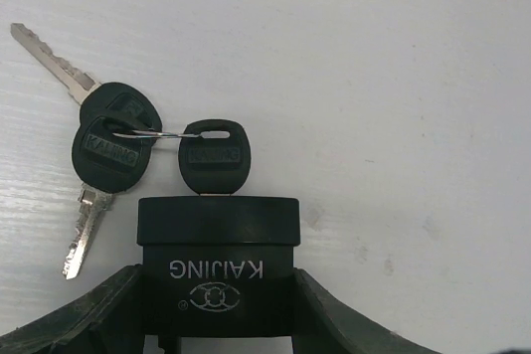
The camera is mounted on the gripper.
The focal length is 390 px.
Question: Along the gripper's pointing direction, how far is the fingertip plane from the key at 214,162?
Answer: 3 cm

